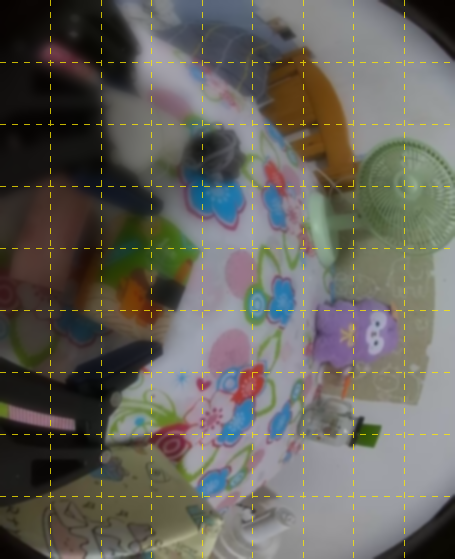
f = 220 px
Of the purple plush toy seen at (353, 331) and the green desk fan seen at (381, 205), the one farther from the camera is the purple plush toy.
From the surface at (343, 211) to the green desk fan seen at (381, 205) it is 260 mm.
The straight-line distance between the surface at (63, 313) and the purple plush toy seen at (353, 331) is 439 mm.
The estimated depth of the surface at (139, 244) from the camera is 111 mm.
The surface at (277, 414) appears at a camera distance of 293 mm.
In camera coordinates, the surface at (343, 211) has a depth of 499 mm.
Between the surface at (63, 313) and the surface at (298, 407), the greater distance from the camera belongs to the surface at (298, 407).
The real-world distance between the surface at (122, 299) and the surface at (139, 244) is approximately 31 mm.
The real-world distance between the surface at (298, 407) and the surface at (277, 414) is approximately 95 mm.
